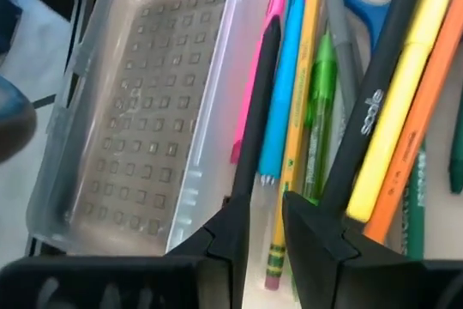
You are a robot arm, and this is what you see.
(1) Along the gripper's forward direction, how far do the fingertips have left to the slim matte black pen at (374, 87)?
Solution: 19 millimetres.
(2) What's the sideways correction so the jaws line up with the slim matte black pen at (374, 87)?
Solution: Right by 44 millimetres.
(3) Does the green pen at (324, 67) appear on the right-hand side relative to the gripper? Write 1 for yes and 0 for no.
Solution: 1
